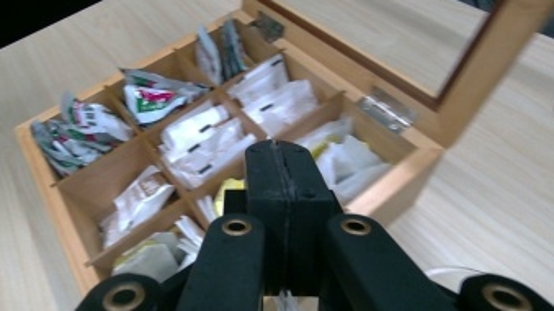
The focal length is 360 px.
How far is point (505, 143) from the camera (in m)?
0.309
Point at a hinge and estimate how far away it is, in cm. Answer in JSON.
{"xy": [396, 117], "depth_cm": 24.8}
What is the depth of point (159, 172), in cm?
28.1
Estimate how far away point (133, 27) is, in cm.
48.4
